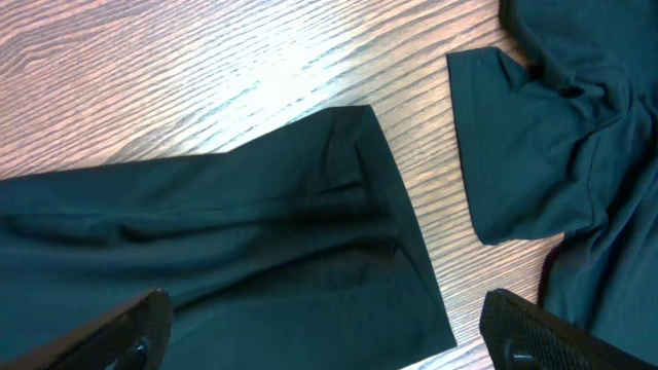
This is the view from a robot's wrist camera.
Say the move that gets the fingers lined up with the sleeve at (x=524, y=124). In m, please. Right by 0.158 m / up by 0.004 m
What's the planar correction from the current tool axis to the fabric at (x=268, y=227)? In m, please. Left by 0.048 m / down by 0.074 m
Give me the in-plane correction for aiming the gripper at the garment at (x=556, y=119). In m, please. Right by 0.184 m / up by 0.008 m
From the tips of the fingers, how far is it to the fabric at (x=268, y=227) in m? Around 0.183 m
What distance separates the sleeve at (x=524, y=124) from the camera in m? Around 0.265 m
